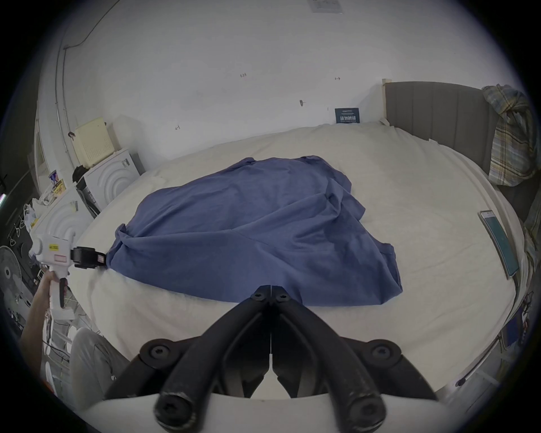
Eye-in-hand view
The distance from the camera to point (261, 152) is 0.590 metres.
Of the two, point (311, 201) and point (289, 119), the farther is point (289, 119).
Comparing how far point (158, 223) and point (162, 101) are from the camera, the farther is point (162, 101).
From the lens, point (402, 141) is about 0.441 metres away.
